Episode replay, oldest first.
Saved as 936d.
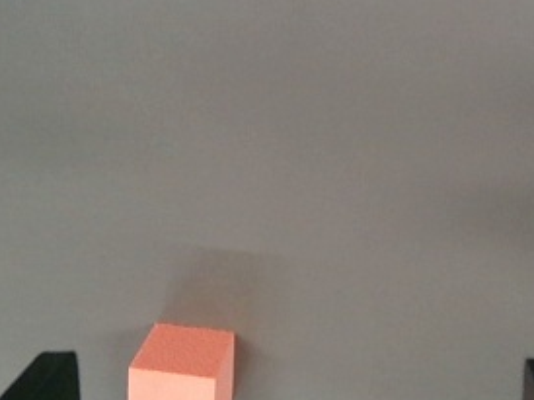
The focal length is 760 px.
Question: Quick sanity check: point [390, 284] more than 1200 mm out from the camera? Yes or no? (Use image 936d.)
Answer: no

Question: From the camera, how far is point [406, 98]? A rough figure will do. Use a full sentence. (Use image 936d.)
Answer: From where the picture was taken, point [406, 98] is about 494 mm away.

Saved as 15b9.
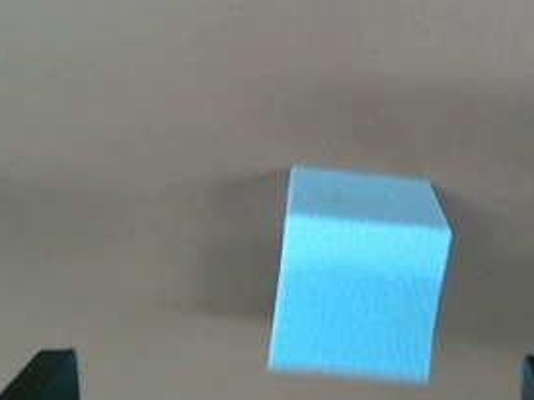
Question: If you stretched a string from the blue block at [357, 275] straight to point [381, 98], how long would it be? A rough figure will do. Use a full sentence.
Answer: A straight line from the blue block at [357, 275] to point [381, 98] would be 82 mm long.

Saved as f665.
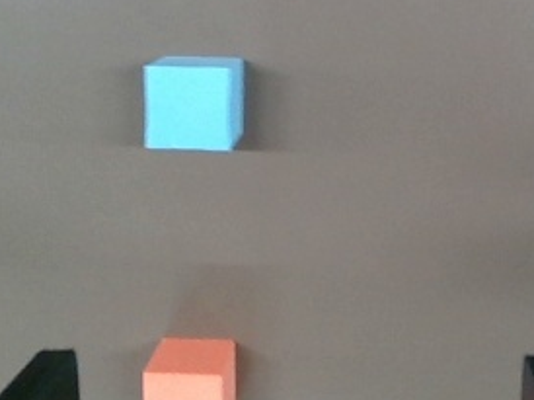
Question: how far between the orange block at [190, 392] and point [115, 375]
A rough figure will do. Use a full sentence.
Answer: The distance separating the orange block at [190, 392] and point [115, 375] is roughly 98 mm.

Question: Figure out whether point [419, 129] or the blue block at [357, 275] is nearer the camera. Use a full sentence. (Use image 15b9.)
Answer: In the depth comparison of the blue block at [357, 275] and point [419, 129], the closer one is the blue block at [357, 275].

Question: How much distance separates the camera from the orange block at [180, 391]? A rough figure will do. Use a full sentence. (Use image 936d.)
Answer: The orange block at [180, 391] appears at a camera distance of 542 mm.

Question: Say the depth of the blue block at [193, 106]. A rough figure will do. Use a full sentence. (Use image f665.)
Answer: The distance from the camera to the blue block at [193, 106] is 537 mm.

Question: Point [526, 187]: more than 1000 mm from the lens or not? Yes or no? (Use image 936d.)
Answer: no

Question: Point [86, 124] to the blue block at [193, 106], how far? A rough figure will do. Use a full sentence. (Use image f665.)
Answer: As the crow flies, point [86, 124] to the blue block at [193, 106] is 121 mm.

